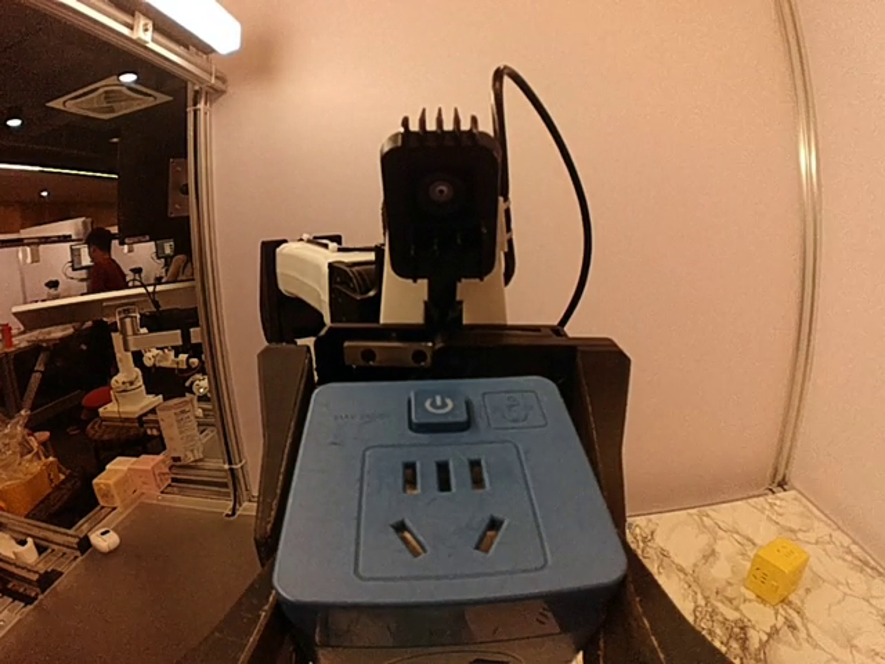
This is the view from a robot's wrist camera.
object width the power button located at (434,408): 1.2 cm
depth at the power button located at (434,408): 10.2 cm
